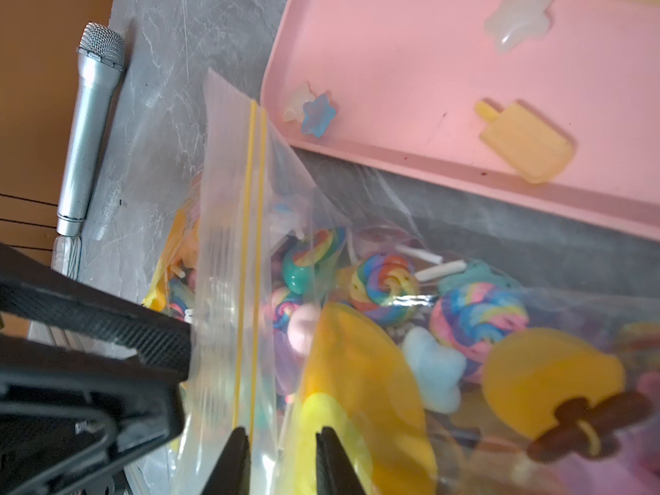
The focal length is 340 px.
Query: For this image, is the camera closer to the spot at (x=645, y=277) or not, when compared with the silver microphone @ (x=91, y=117)? Write 1 for yes and 0 for no.
Result: 1
Query: What's the as-the-crow-flies distance from the silver microphone @ (x=91, y=117) to the spot at (x=4, y=270), in centimetres?
Result: ~37.2 centimeters
Query: Has the spot at (x=454, y=293) got more than 7 centimeters of space between it and the camera? Write 1 for yes and 0 for no.
Result: 1
